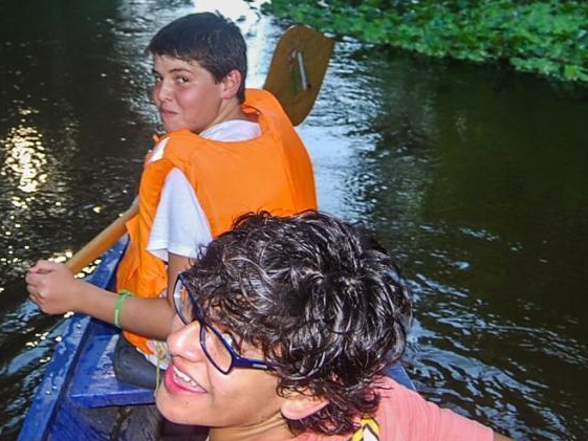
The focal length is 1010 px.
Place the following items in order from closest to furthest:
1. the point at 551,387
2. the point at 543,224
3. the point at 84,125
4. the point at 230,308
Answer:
the point at 230,308 → the point at 551,387 → the point at 543,224 → the point at 84,125

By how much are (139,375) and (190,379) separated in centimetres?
124

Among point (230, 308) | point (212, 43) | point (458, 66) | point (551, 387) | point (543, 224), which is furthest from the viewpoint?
point (458, 66)

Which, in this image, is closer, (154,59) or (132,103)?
(154,59)

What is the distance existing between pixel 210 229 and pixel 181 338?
920 millimetres

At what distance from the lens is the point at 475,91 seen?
6563mm

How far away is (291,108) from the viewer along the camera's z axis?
156 inches

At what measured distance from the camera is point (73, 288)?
7.90ft

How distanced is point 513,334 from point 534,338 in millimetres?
72

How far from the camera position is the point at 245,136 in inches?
96.1

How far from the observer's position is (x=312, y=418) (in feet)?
4.48

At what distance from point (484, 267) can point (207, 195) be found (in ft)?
7.22

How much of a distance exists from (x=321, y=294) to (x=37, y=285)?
1.29 meters

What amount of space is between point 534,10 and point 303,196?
5557mm

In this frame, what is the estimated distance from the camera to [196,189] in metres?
2.25

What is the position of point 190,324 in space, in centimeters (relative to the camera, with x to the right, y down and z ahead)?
(-14, 14, 137)

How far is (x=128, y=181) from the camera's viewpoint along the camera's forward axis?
4.83 meters

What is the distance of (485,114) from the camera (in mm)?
6102

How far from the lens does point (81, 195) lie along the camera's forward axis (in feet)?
15.3

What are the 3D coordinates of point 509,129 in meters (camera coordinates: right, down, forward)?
(1.22, -0.52, 5.84)

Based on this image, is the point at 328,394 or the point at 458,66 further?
the point at 458,66

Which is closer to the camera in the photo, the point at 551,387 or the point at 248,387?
the point at 248,387

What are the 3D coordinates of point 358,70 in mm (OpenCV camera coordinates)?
(443, -1034, 6959)
